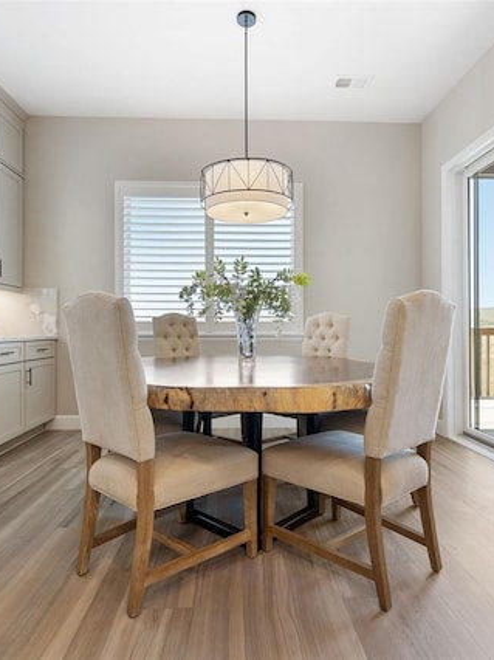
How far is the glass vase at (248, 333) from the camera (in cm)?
246.2
